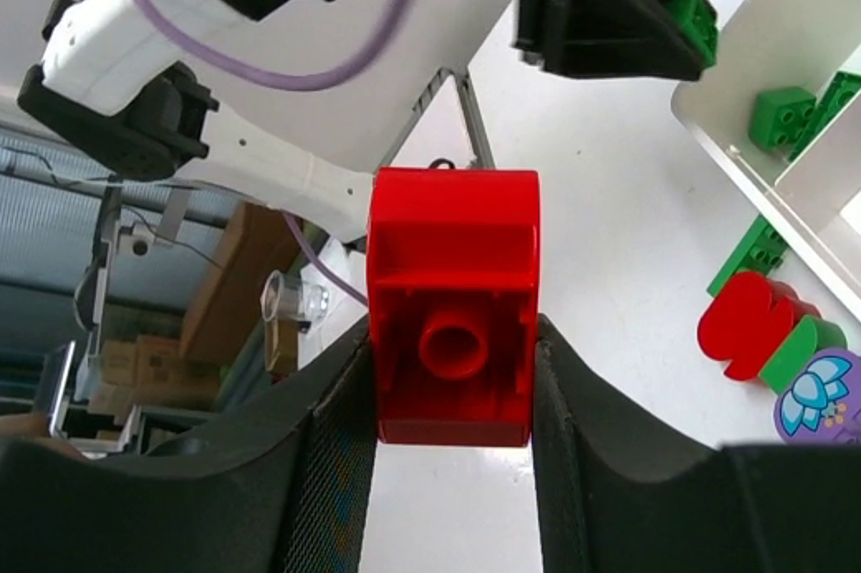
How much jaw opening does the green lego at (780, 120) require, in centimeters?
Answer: 3.4 cm.
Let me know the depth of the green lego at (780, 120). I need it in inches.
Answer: 16.3 in.
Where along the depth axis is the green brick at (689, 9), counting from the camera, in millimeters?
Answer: 345 mm.
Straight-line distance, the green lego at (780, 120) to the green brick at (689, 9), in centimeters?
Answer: 11.4 cm.
